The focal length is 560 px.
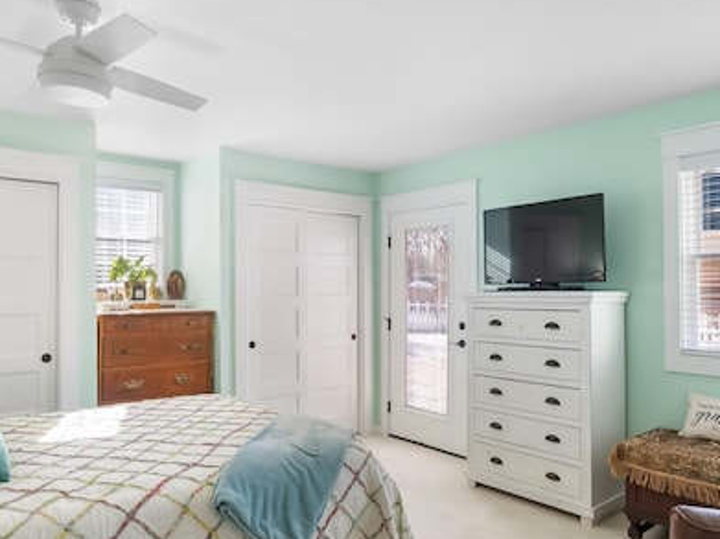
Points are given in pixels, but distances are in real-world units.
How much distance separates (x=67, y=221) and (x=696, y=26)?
3.66m

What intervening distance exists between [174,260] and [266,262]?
88 cm

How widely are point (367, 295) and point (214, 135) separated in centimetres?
204

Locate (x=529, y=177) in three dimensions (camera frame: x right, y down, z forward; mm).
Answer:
(1252, -674, 4169)

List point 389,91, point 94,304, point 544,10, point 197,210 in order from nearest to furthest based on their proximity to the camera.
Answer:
1. point 544,10
2. point 389,91
3. point 94,304
4. point 197,210

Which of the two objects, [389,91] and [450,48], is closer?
[450,48]

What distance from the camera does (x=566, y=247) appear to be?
3.64 m

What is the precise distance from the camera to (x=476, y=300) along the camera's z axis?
3.84 meters

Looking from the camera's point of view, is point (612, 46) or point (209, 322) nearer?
point (612, 46)

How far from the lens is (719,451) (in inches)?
109

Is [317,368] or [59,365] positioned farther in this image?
[317,368]

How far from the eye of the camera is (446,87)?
3.18 meters

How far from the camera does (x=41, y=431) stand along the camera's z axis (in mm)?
2472

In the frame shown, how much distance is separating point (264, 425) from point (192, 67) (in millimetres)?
1783

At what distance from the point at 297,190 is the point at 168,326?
1.56 metres

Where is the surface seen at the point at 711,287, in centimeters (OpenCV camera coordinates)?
(204, 11, 323)

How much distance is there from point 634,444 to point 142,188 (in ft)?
13.6

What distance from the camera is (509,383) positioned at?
3.63 metres

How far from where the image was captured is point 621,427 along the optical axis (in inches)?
137

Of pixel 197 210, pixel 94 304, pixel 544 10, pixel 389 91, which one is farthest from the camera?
pixel 197 210

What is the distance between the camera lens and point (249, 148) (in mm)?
4455

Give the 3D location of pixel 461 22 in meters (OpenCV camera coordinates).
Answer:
(0.43, -1.04, 2.41)

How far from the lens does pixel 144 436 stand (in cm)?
238
